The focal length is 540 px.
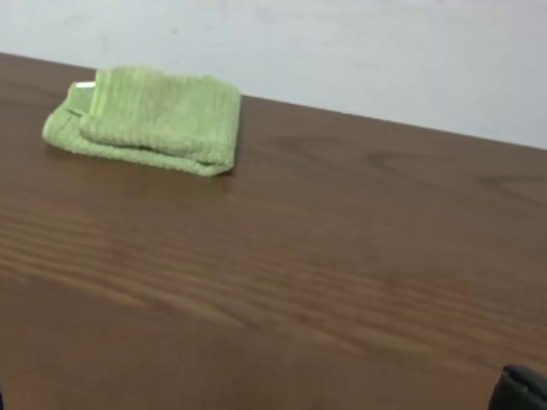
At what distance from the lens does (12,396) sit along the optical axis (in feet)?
0.861

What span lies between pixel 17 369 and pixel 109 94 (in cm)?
27.8

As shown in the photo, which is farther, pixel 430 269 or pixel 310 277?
pixel 430 269

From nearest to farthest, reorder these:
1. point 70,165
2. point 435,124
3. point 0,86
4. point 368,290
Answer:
point 368,290 < point 70,165 < point 0,86 < point 435,124

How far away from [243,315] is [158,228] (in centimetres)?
10.3

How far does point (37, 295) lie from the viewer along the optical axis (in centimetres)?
32.0

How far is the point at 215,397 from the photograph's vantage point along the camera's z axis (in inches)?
11.11

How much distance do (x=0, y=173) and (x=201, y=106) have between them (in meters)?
0.183

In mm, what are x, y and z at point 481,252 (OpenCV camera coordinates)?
(163, 38, 431)

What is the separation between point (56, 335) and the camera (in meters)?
0.298

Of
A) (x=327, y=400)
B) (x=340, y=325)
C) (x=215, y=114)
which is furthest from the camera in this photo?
(x=215, y=114)

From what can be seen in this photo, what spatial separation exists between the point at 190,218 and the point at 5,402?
0.618 ft

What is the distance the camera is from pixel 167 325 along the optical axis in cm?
31.8

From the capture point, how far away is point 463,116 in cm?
62.4

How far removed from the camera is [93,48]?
62.2 cm

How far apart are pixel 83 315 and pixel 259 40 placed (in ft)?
1.295

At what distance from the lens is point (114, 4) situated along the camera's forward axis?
1.950 feet

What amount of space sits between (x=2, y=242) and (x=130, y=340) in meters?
0.125

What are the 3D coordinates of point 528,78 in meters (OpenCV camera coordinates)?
(0.276, -0.138, 0.597)

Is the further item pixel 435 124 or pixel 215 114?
pixel 435 124

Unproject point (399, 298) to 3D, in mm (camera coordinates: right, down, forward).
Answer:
(85, 64, 371)

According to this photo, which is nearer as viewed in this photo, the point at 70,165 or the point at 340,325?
the point at 340,325

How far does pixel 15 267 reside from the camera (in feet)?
1.104
